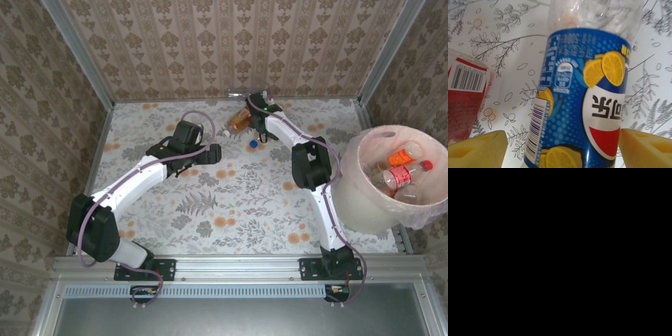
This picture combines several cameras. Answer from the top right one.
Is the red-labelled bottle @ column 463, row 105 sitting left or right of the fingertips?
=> left
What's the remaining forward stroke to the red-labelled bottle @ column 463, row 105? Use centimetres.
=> 1.6 centimetres
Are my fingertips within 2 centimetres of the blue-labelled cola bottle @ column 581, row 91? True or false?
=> false
